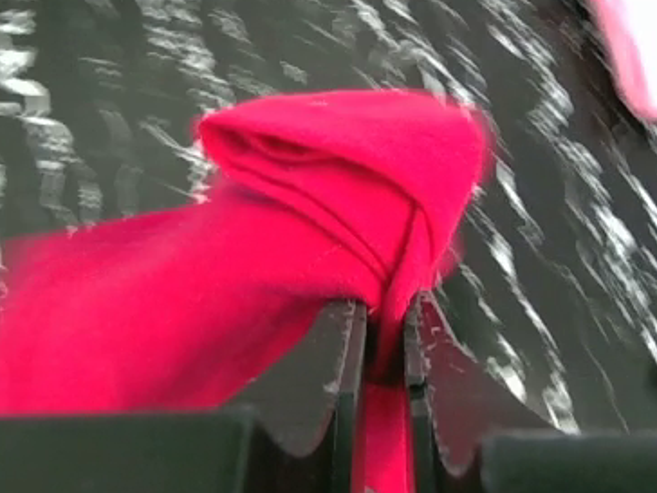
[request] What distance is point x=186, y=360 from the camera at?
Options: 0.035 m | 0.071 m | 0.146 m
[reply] 0.146 m
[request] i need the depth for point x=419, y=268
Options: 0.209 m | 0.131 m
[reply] 0.131 m
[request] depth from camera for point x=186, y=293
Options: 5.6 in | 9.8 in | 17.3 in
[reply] 5.6 in
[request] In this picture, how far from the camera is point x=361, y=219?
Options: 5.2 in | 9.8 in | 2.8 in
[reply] 5.2 in
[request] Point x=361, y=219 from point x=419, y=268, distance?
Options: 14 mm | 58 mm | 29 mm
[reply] 14 mm
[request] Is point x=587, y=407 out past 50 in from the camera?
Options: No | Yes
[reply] No
